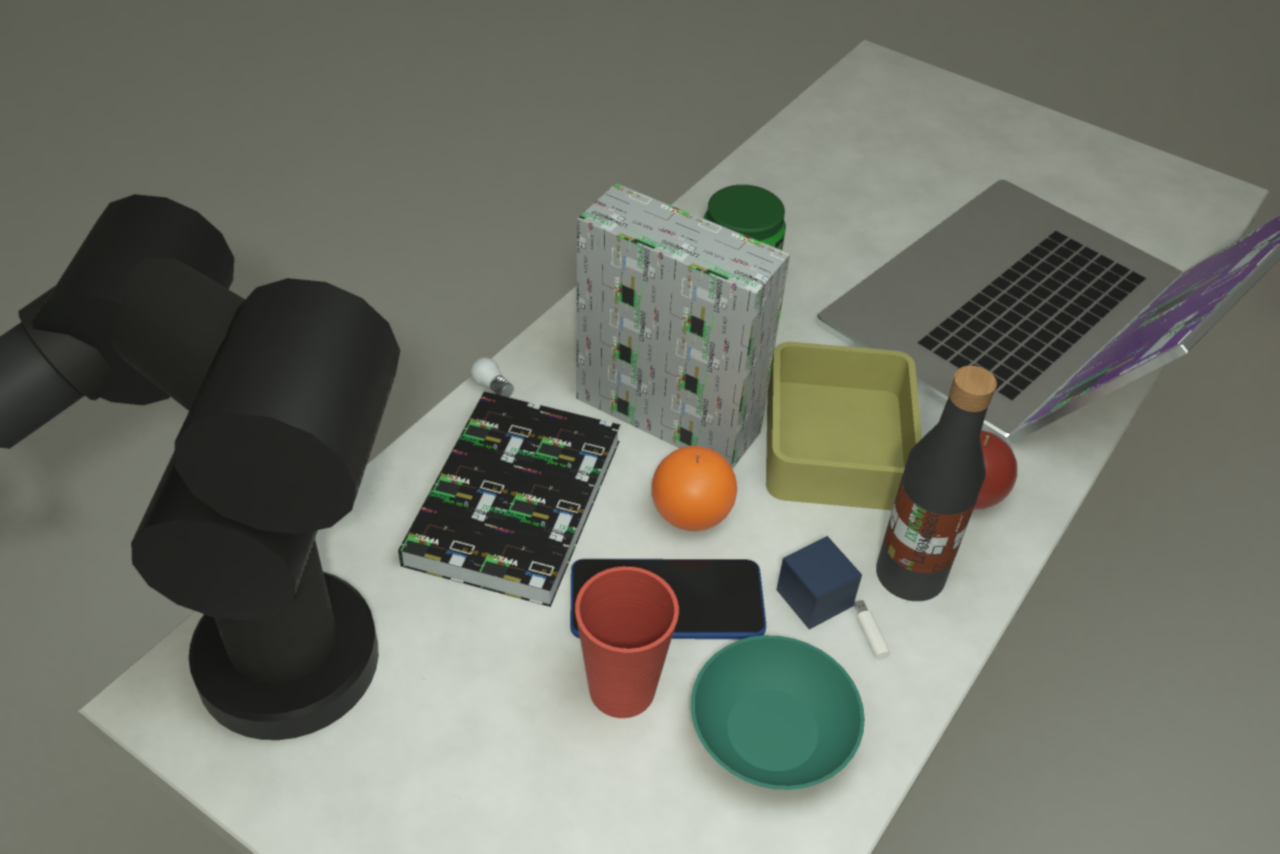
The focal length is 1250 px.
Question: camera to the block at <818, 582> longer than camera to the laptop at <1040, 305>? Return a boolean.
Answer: false

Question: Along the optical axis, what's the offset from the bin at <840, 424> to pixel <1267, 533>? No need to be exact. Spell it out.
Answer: eight hundred ninety-eight millimetres

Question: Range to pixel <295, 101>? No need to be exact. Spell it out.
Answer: two thousand eight hundred twenty-three millimetres

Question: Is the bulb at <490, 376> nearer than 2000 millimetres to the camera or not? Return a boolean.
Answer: true

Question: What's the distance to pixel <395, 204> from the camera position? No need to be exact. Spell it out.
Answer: two thousand five hundred eighty millimetres

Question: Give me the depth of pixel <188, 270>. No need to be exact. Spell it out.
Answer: eight hundred sixty-five millimetres

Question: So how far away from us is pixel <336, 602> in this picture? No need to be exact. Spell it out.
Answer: nine hundred seventy-seven millimetres

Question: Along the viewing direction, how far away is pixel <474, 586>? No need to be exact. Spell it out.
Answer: one thousand thirty-five millimetres

